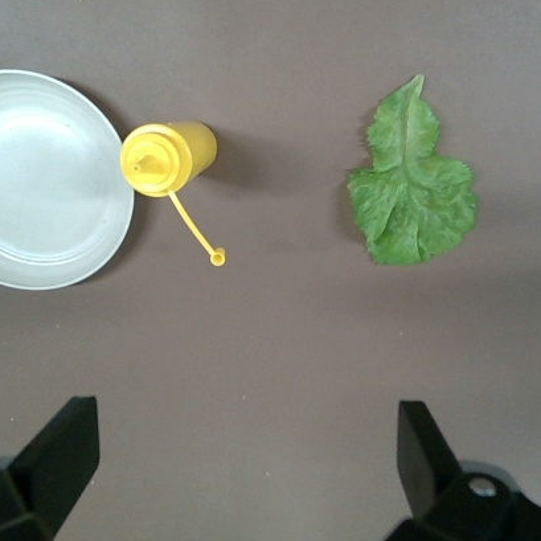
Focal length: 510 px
In the camera image, which one lacks the other on its right side: the green lettuce leaf or the yellow squeeze bottle at (x=164, y=156)?
The green lettuce leaf

Nudging the green lettuce leaf so it sits nearer the image's vertical centre line means moving it which way, left or right?
Left

On a centred gripper, which side is a bumper pad against the yellow squeeze bottle at (x=164, y=156) least needed, left or right?
Right

